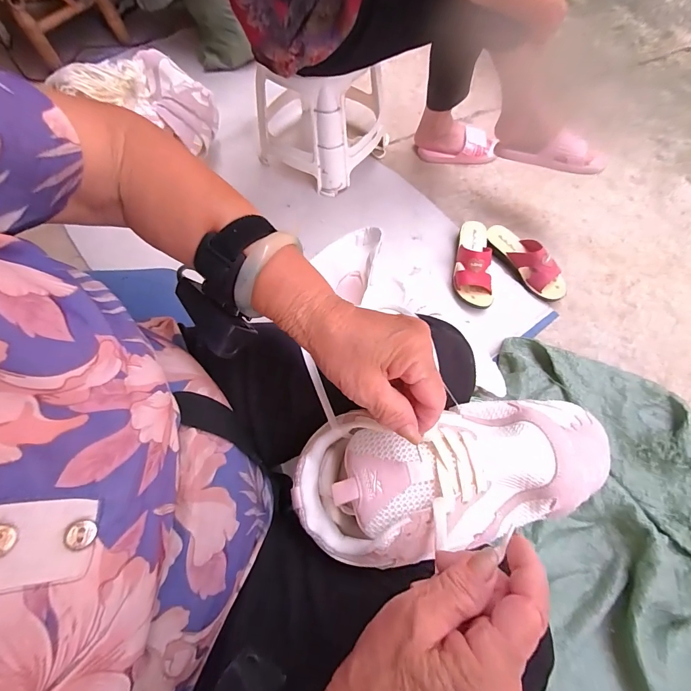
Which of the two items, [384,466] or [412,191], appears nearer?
[384,466]

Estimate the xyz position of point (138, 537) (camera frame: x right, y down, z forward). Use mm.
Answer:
(-111, 102, 203)

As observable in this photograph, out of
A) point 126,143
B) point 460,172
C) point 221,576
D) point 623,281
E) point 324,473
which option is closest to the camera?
point 126,143

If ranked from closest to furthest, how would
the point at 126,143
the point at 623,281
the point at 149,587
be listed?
the point at 149,587 < the point at 126,143 < the point at 623,281

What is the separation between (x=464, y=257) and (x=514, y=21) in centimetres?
42.7

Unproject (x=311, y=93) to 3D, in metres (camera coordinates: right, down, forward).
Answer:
(-0.074, -0.551, 0.775)

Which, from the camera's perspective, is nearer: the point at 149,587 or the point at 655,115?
the point at 149,587

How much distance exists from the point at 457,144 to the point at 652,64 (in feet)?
3.03

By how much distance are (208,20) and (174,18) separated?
419 mm

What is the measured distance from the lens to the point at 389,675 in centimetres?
18.0

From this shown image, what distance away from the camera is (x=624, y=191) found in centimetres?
100.0

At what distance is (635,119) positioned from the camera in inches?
44.87

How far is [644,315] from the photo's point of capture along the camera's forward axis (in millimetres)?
858

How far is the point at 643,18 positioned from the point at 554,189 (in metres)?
1.01

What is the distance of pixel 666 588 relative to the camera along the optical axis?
0.60 meters

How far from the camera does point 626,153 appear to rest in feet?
3.55

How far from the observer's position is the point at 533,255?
32.49 inches

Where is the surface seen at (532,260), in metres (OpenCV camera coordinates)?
(0.421, -0.195, 0.835)

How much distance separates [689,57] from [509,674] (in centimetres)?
194.1

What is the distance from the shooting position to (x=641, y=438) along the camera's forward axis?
0.73 metres

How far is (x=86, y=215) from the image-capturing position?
260 millimetres

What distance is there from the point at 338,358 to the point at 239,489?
15.6 centimetres

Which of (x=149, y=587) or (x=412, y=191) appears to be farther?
(x=412, y=191)
